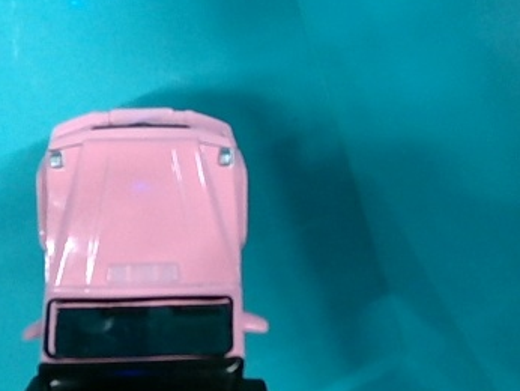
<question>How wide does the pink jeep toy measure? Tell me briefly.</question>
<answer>Approximately 5.1 cm.</answer>
